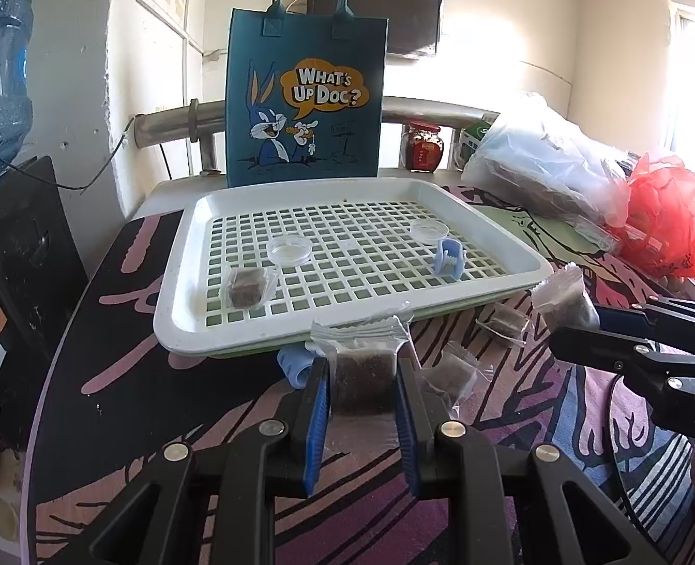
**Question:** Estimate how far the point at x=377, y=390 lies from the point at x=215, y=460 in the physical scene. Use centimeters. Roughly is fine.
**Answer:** 6 cm.

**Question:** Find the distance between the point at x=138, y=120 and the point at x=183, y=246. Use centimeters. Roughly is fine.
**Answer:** 39 cm.

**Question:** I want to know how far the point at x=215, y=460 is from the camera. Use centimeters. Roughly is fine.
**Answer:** 7 cm.

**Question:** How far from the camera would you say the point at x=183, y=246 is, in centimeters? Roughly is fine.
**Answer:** 24 cm.

